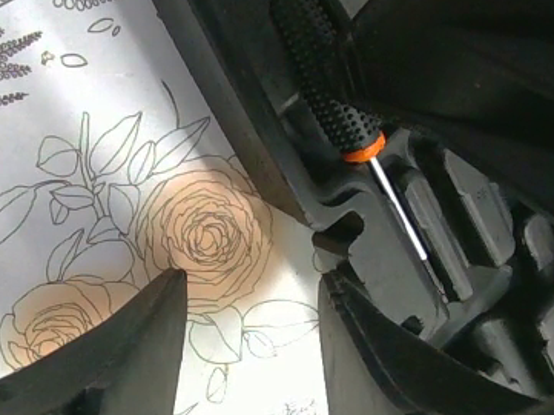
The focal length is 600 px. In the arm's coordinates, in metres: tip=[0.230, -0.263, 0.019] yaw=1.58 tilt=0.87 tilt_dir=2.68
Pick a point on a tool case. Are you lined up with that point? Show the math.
Tool case: pixel (501, 106)
Going straight down, the gripper lands at: (231, 272)
Offset right in the image ≈ 0.015 m
Offset up in the image ≈ 0.041 m
Image right, in the arm's axes = (cos(yaw), sin(yaw)) = (cos(1.58), sin(1.58)) = (-0.009, 1.000)
Image up, in the arm's axes = (-sin(yaw), cos(yaw)) = (-1.000, -0.009)
Move = offset right * image right + offset up * image up = 0.015 * (-0.009, 1.000) + 0.041 * (-1.000, -0.009) = (-0.041, 0.015) m
Goal = tip + move = (0.230, -0.263) + (-0.041, 0.015) = (0.189, -0.248) m
Length of the move = sqrt((-0.041)^2 + 0.015^2) = 0.044 m
Lined up (within 0.02 m)? 0.044 >= 0.02, so no
